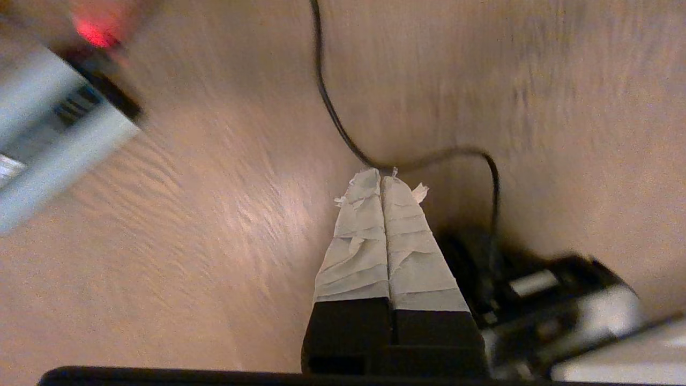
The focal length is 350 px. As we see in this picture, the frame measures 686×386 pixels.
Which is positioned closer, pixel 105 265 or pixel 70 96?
pixel 70 96

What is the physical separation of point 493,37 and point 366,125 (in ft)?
0.818

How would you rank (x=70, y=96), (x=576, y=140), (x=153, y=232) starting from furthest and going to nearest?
(x=576, y=140), (x=153, y=232), (x=70, y=96)

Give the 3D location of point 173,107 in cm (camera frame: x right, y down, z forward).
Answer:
(-22.1, -11.7, 45.9)

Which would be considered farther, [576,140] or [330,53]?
[576,140]

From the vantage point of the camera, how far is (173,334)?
613 millimetres

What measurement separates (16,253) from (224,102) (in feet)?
1.159

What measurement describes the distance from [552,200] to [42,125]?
0.884m

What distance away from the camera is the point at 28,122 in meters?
0.377

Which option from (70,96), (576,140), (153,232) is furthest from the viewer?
(576,140)

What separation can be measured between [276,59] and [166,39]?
0.442 feet

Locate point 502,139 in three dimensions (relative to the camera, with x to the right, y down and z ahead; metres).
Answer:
(0.301, -0.105, 0.648)

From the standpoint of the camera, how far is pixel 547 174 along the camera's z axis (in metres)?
0.724

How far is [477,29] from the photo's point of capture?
54.3 centimetres

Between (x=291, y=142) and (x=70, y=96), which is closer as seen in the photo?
(x=70, y=96)

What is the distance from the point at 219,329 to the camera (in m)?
0.637

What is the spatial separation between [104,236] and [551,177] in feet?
2.709

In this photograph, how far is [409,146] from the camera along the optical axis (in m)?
0.592

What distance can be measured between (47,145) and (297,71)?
309mm

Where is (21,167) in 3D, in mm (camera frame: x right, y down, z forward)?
(-360, -32, 391)

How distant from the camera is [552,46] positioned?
1.957ft

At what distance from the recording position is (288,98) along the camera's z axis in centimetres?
49.8

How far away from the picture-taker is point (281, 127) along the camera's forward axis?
0.512 metres
